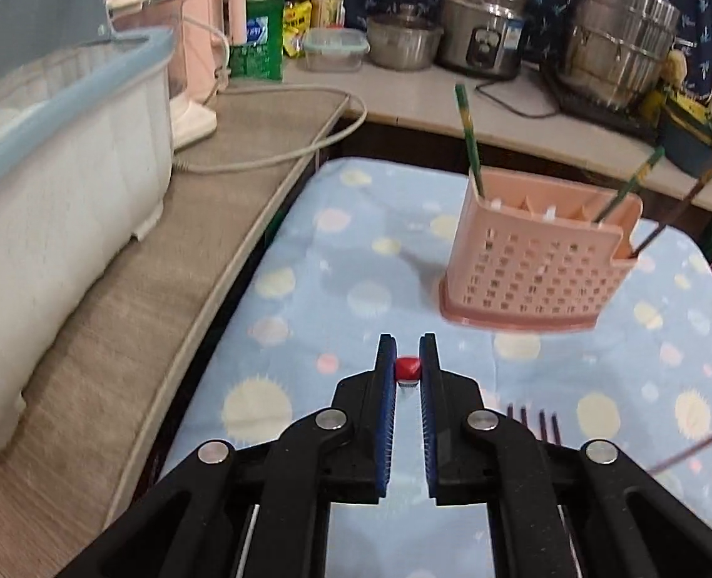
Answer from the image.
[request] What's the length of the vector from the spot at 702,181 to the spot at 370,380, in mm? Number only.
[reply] 353
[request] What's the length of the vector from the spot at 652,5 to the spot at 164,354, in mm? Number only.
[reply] 1009
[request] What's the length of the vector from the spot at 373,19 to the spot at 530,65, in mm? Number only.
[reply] 577
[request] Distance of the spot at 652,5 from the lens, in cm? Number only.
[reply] 45
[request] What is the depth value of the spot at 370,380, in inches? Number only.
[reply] 4
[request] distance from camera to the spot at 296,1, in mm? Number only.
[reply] 764
